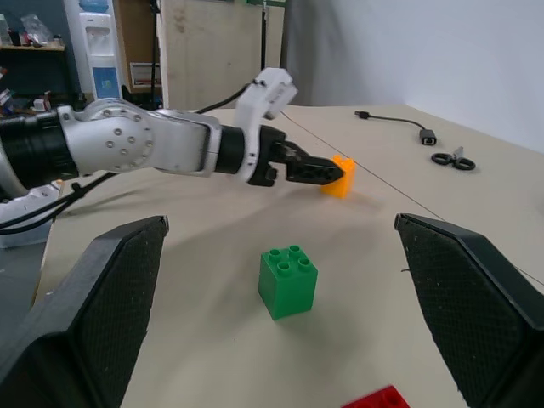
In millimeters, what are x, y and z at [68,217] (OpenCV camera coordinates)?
(-200, 17, 331)

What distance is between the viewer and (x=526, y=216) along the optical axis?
410mm

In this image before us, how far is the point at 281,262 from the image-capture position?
0.239 metres

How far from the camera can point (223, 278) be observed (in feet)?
0.902

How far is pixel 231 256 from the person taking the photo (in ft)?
0.984

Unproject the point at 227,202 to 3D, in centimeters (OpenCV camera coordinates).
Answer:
(-4.6, 0.3, 38.1)

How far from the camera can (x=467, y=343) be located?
7.0 centimetres

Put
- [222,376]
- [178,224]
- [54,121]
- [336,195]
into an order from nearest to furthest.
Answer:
[222,376], [54,121], [178,224], [336,195]

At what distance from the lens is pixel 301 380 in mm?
202

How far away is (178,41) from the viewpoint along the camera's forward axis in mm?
1108

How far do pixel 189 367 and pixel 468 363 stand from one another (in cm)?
17.6

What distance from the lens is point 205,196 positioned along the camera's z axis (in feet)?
1.276

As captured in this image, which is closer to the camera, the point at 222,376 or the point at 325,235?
the point at 222,376

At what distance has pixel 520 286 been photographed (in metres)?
0.063

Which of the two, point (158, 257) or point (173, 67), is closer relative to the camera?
point (158, 257)

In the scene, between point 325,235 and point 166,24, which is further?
point 166,24

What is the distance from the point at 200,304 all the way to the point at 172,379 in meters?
0.060

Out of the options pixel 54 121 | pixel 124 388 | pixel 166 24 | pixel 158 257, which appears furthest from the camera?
pixel 166 24

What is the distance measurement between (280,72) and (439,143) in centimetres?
46.0

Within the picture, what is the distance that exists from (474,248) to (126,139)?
0.261 meters

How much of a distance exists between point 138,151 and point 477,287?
26.8cm

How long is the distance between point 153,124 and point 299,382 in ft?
0.742

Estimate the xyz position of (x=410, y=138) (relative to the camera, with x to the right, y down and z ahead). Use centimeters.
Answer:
(28.2, -12.1, 66.1)
